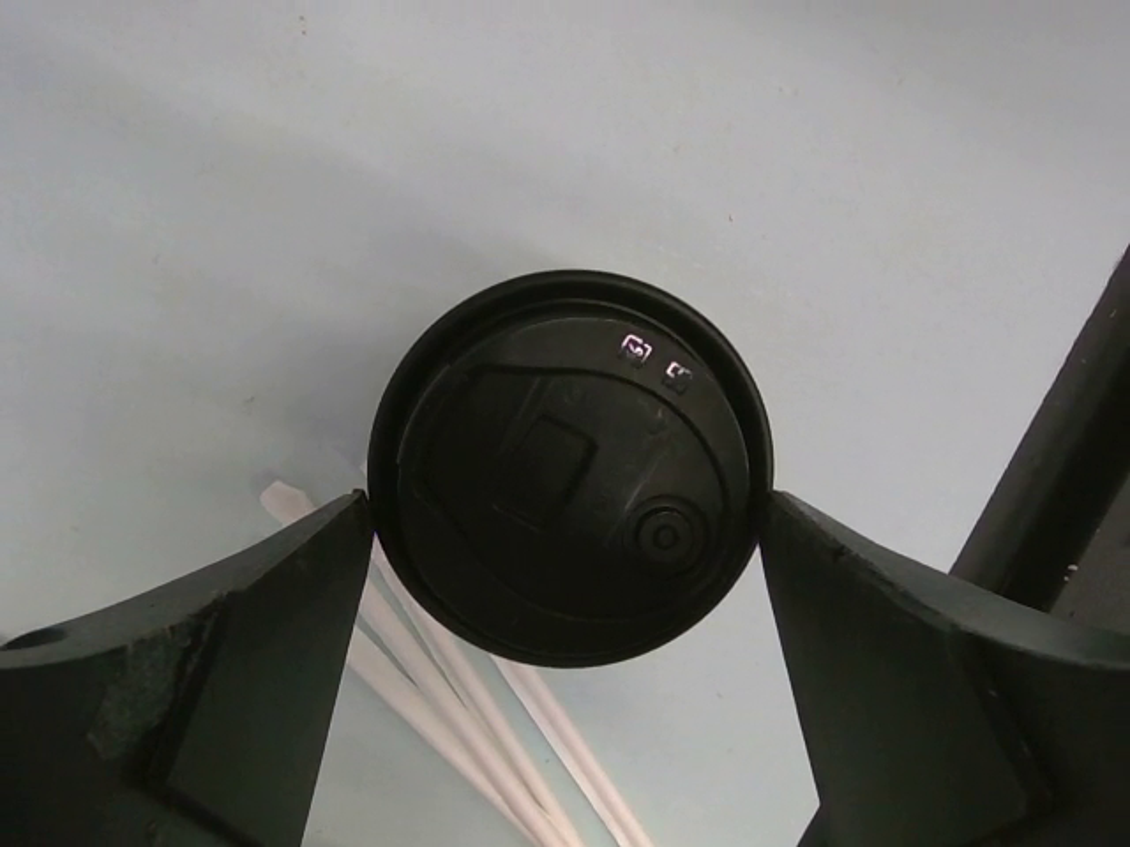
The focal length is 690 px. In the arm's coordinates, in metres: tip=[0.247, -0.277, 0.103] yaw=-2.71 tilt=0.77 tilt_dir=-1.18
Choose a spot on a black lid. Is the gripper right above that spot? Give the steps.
Black lid: at (571, 450)
Where the gripper would land: (562, 511)
Gap right in the image ≈ 0.002 m
Gap up in the image ≈ 0.014 m
Image right, in the arm's axes = (cos(yaw), sin(yaw)) = (cos(-2.71), sin(-2.71)) = (-0.908, -0.418)
Image up, in the arm's axes = (-sin(yaw), cos(yaw)) = (0.418, -0.908)
Move = gap right × image right + gap up × image up = 0.002 × (-0.908, -0.418) + 0.014 × (0.418, -0.908) = (0.004, -0.014) m
New position = tip + move = (0.247, -0.277) + (0.004, -0.014) = (0.251, -0.291) m
Length of the move = √(0.004² + (-0.014)²) = 0.015 m
Lined up (within 0.02 m)? 0.015 < 0.02, so yes
